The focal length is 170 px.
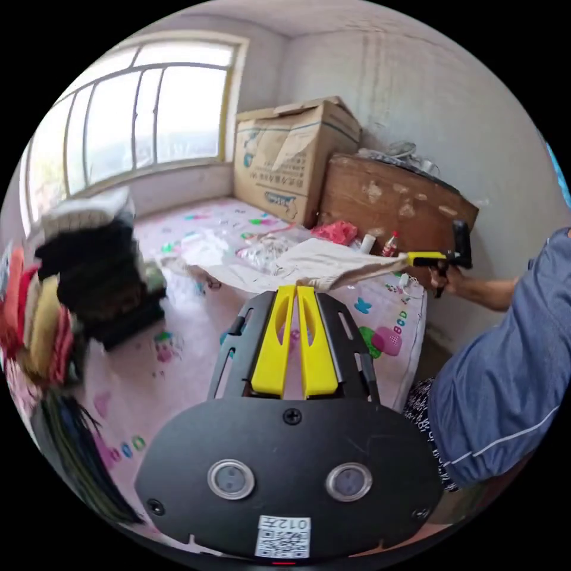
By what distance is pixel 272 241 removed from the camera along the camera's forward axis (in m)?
1.139

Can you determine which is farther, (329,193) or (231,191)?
(231,191)

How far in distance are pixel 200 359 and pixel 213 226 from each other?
1163mm

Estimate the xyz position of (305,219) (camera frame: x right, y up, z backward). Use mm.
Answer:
(152, 627, -1384)

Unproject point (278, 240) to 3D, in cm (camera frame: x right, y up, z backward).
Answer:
(-7.1, 36.3, -116.0)

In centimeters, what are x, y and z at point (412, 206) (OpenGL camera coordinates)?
(80.4, 54.7, -82.0)

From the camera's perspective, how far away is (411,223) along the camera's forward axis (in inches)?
34.67

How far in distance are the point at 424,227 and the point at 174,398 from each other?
4.828ft

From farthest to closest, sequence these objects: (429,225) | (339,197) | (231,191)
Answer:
1. (231,191)
2. (339,197)
3. (429,225)

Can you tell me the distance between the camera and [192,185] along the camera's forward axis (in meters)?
1.579

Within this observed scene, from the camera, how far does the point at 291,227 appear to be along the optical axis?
140.4 cm

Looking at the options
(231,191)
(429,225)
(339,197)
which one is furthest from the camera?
(231,191)

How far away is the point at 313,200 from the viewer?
1302 millimetres

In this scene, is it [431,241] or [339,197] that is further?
[339,197]

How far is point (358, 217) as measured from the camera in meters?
1.143

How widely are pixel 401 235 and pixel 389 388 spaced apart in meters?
0.993

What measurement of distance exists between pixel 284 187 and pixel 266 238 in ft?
2.016

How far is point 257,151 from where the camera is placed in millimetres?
1366

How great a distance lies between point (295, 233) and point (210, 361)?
113.3cm

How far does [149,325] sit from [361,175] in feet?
4.952

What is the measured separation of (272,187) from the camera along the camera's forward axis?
144.0 centimetres

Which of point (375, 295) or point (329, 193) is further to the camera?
point (329, 193)

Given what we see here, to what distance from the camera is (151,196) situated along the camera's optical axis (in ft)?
4.221
